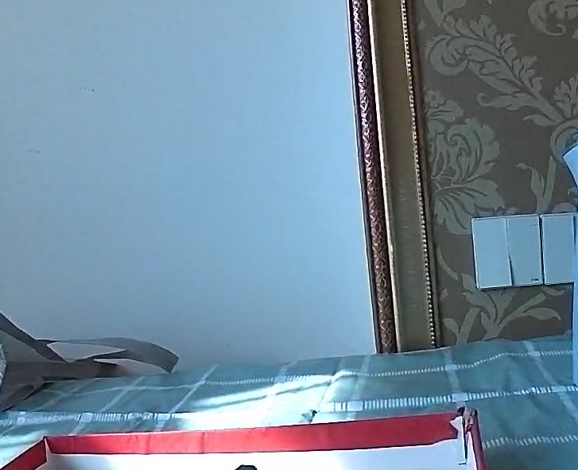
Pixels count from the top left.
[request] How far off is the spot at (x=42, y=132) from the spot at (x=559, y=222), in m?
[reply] 0.789
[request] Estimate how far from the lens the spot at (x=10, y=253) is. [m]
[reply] 0.925
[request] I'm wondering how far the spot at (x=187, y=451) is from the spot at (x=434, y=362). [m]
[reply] 0.326
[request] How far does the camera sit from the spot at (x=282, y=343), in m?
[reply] 0.808
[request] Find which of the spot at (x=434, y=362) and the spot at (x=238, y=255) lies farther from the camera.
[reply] spot at (x=238, y=255)
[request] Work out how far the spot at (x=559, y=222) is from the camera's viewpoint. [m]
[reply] 0.701
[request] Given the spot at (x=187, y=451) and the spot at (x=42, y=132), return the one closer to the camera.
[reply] spot at (x=187, y=451)
